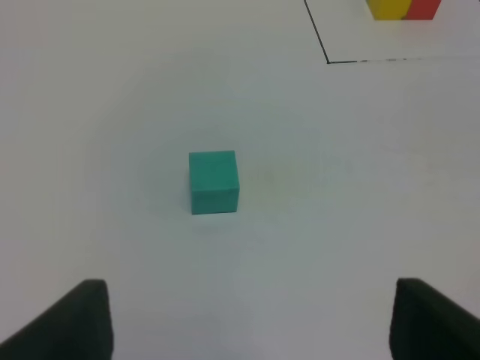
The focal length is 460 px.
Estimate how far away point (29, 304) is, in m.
0.338
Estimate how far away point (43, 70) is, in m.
0.476
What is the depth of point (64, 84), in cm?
46.8
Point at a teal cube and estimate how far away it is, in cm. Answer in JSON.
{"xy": [213, 182], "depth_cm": 36.5}
